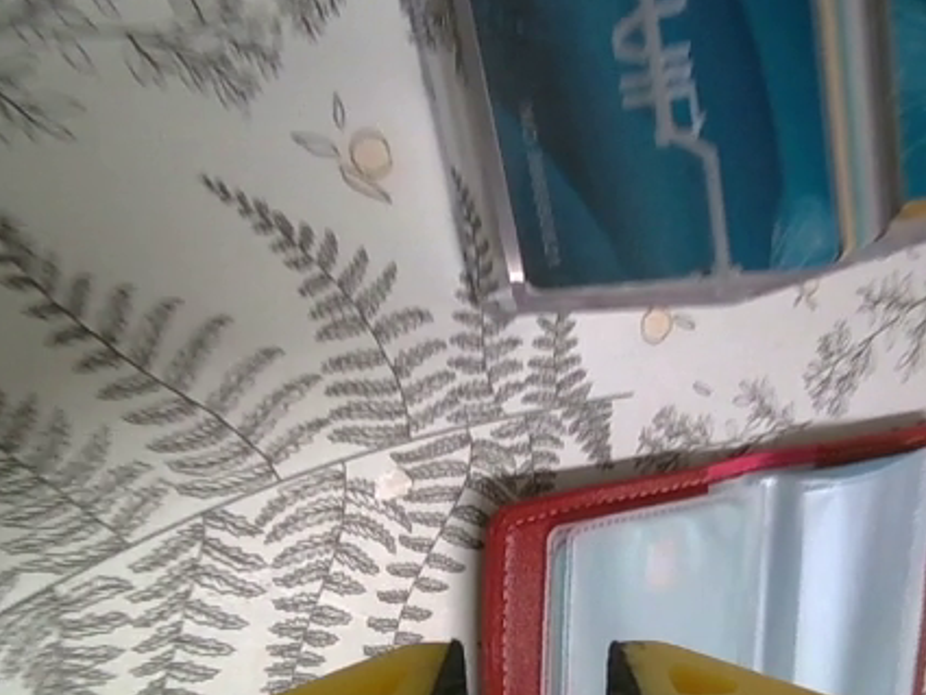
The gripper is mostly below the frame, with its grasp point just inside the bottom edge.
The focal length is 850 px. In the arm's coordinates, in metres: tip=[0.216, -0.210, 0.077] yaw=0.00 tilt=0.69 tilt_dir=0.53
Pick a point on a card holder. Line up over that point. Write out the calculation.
Card holder: pixel (735, 584)
Going straight down, the gripper lands at: (319, 530)
Offset right in the image ≈ 0.093 m
Offset up in the image ≈ -0.029 m
Image right, in the arm's axes = (cos(yaw), sin(yaw)) = (cos(0.00), sin(0.00)) = (1.000, 0.000)
Image up, in the arm's axes = (-sin(yaw), cos(yaw)) = (0.000, 1.000)
Move = offset right * image right + offset up * image up = 0.093 * (1.000, 0.000) + (-0.029) * (0.000, 1.000) = (0.093, -0.029) m
New position = tip + move = (0.216, -0.210) + (0.093, -0.029) = (0.309, -0.239) m
Distance to move = sqrt(0.093^2 + (-0.029)^2) = 0.097 m
Lined up already (within 0.02 m)? 0.097 >= 0.02, so no
